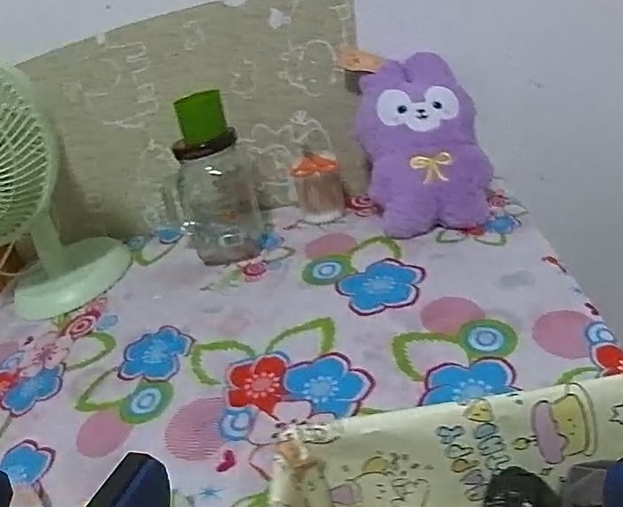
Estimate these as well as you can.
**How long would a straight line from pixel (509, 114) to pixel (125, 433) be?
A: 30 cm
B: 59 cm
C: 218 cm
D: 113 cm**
B

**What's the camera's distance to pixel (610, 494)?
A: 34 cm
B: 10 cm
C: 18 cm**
B

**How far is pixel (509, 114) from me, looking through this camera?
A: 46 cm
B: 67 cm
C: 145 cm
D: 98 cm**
B

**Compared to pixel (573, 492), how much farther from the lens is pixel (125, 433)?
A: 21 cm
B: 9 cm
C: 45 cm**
A

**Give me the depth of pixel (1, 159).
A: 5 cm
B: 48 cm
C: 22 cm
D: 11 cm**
B

